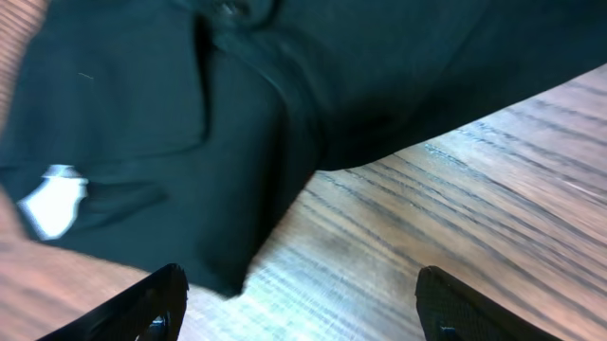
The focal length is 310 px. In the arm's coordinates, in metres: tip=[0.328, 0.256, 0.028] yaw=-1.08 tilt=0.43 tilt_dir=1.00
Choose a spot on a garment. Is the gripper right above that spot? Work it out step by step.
Garment: pixel (201, 98)
Where the gripper would land: (320, 246)
Offset right in the image ≈ -0.052 m
Offset up in the image ≈ 0.063 m
Image right, in the arm's axes = (cos(yaw), sin(yaw)) = (cos(-1.08), sin(-1.08)) = (0.471, -0.882)
Image up, in the arm's axes = (-sin(yaw), cos(yaw)) = (0.882, 0.471)
Move = offset right × image right + offset up × image up = -0.052 × (0.471, -0.882) + 0.063 × (0.882, 0.471) = (0.031, 0.076) m
Target = tip + move = (0.328, 0.256) + (0.031, 0.076) = (0.359, 0.332) m
Length of the move = √(0.031² + 0.076²) = 0.082 m
Lined up (within 0.02 m)? 0.082 ≥ 0.02, so no
